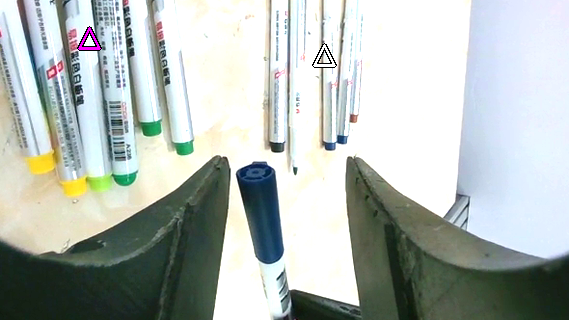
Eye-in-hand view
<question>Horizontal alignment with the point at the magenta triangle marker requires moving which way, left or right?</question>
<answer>left</answer>
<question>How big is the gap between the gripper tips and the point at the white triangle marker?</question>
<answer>17.2 cm</answer>
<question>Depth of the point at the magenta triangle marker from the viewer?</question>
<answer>16.2 cm</answer>
